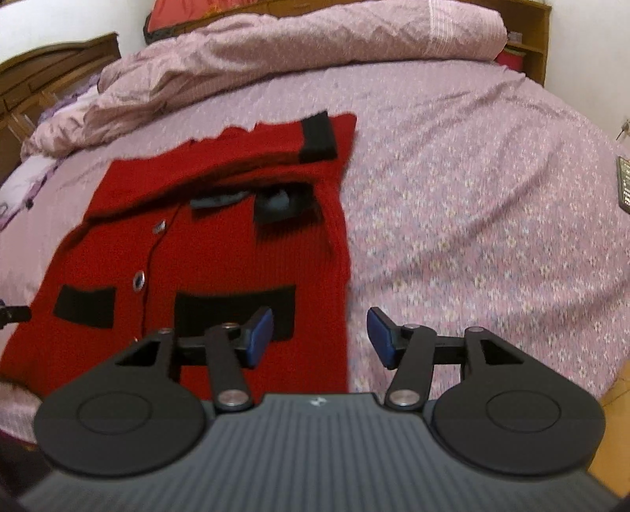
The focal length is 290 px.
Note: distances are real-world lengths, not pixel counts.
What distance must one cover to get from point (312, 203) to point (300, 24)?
0.65 metres

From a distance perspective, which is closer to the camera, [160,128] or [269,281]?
[269,281]

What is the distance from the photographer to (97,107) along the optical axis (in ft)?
2.10

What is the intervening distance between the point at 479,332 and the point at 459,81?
0.64m

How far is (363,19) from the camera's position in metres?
0.62

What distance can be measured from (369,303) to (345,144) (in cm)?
21.1

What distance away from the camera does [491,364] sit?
0.233ft

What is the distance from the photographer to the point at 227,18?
98.4 centimetres

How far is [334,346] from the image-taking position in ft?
0.61

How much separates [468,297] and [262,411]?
0.648ft

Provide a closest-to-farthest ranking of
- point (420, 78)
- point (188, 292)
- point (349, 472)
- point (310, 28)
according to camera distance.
point (349, 472) → point (188, 292) → point (420, 78) → point (310, 28)

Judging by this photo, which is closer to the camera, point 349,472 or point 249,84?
point 349,472

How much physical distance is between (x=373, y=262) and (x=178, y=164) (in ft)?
1.06

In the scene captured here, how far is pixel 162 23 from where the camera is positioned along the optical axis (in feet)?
5.83

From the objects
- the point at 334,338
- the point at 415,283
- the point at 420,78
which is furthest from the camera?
the point at 420,78

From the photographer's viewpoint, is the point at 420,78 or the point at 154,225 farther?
the point at 420,78

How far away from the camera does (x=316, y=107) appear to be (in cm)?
49.9

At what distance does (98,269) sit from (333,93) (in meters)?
0.51

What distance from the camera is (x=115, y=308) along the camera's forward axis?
25.4 centimetres

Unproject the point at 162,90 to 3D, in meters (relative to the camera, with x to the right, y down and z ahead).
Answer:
(-0.433, -0.419, 0.652)

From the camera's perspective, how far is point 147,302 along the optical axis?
0.25m

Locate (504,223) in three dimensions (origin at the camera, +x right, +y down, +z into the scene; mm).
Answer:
(174, -18, 235)

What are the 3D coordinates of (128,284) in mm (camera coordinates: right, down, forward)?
(-203, 45, 264)
